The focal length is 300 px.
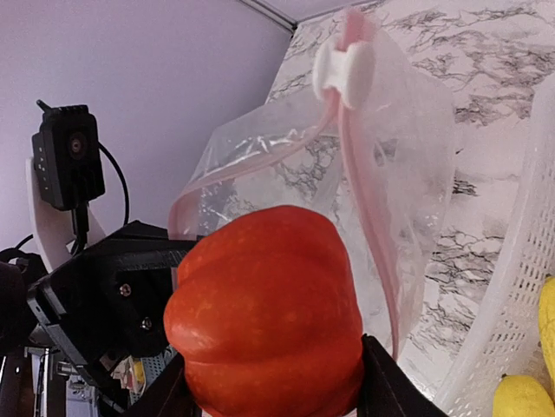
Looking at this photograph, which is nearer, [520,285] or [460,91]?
[520,285]

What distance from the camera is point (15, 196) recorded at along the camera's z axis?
1.781 feet

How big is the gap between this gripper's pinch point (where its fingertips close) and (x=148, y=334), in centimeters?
8.0

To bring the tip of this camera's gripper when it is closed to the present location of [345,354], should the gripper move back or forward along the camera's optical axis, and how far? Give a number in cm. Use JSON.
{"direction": "back", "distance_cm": 2.2}

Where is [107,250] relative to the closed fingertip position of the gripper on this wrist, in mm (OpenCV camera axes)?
(-81, -30, 37)

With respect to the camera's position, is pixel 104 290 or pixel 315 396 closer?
pixel 315 396

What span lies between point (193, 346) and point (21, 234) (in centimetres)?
78.6

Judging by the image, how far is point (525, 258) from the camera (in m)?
0.14

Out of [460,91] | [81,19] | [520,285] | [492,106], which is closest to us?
[520,285]

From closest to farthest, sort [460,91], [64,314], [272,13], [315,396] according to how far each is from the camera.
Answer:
1. [315,396]
2. [64,314]
3. [460,91]
4. [272,13]

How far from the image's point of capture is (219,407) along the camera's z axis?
0.06 metres

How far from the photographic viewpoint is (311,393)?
64 millimetres

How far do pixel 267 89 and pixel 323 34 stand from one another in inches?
9.79

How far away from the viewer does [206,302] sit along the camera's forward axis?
0.07 metres

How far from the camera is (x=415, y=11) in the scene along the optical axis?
1.227 ft

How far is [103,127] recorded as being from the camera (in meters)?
0.62

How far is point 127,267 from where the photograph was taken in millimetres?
130

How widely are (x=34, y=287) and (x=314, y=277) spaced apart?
134 mm

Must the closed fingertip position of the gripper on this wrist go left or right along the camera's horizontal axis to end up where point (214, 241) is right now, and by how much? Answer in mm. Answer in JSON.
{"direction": "left", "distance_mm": 17}

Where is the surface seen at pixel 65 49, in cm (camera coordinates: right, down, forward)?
(-47.7, -36.3, 51.7)

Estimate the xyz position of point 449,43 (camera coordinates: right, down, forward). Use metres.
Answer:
(0.245, -0.221, 0.318)

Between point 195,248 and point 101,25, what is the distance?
2.408 ft

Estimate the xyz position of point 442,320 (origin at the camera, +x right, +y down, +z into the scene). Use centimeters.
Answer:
(17.9, 11.9, 26.1)

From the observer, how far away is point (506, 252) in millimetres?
150

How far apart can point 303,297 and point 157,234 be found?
103 mm

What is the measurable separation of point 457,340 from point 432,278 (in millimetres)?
74
